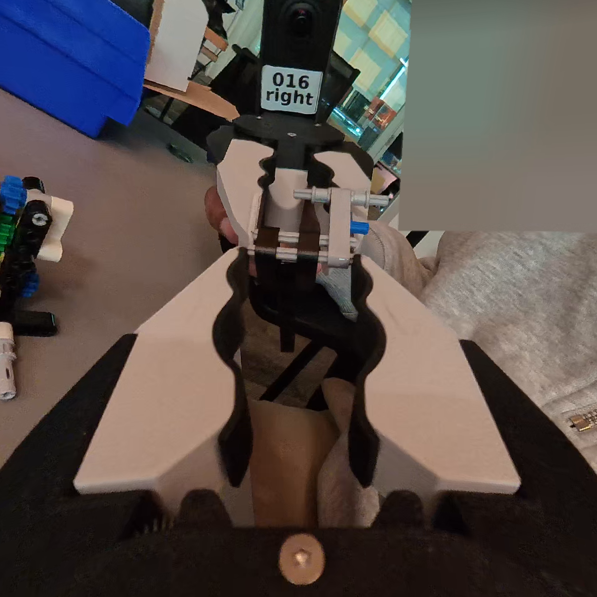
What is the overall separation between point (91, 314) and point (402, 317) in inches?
6.40

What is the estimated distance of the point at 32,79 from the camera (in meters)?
0.30

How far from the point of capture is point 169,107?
8.652 ft

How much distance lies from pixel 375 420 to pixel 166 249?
0.25m

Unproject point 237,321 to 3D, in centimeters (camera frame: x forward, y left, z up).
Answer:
(10.2, 1.6, -0.6)

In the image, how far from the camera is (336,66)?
6.912ft

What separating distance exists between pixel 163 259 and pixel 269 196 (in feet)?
0.30

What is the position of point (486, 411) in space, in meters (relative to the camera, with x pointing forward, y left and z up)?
(0.074, -0.036, -0.022)

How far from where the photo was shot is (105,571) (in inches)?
1.97

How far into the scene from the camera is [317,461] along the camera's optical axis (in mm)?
272

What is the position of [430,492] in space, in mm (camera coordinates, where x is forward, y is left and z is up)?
(64, -22, -32)

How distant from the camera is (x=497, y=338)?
0.682 ft

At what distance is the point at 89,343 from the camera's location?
183mm

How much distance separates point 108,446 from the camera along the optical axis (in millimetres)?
69

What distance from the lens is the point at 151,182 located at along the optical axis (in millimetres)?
352
